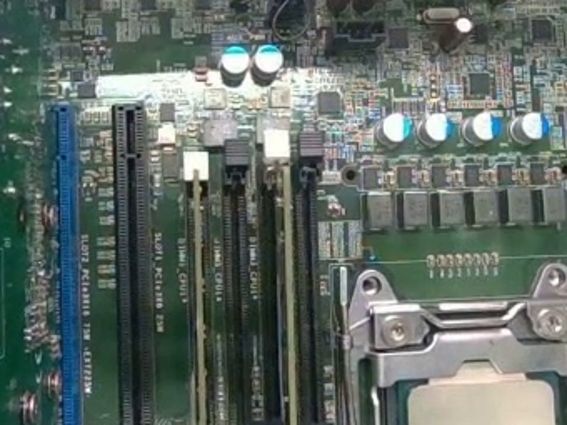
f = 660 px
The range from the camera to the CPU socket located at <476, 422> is 189 millimetres.
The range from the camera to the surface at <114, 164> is 183 millimetres.
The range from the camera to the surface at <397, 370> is 187 millimetres.
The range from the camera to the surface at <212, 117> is 190 millimetres.
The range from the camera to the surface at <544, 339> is 195 millimetres.
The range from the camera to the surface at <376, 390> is 188 millimetres.
